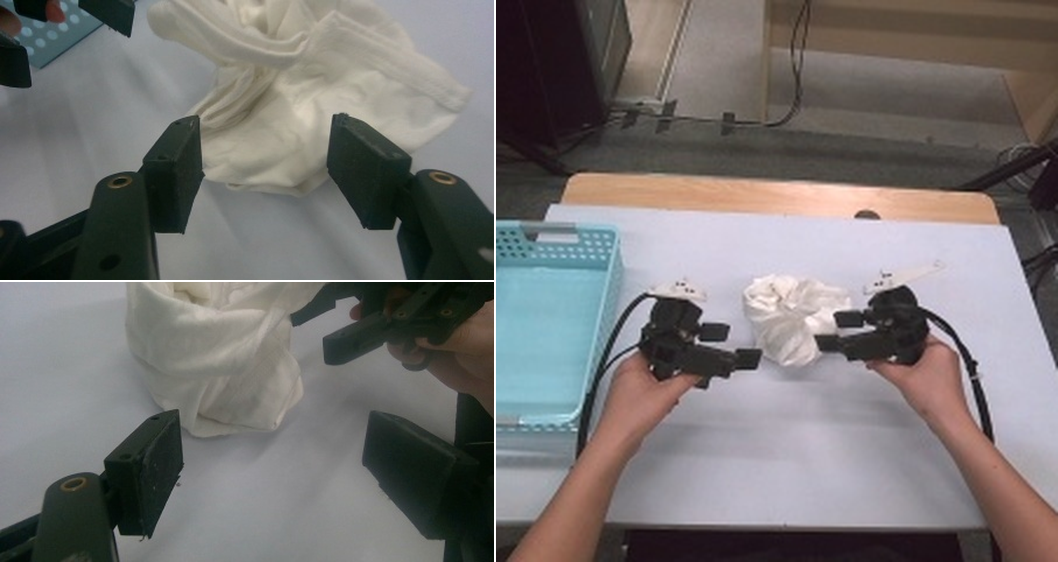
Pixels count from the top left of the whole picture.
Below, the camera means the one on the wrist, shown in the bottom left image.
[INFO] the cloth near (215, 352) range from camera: 0.137 m
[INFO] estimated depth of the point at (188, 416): 0.170 m
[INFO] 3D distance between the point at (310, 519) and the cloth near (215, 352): 0.139 m
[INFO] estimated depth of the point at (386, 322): 0.156 m
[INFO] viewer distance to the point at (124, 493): 0.068 m
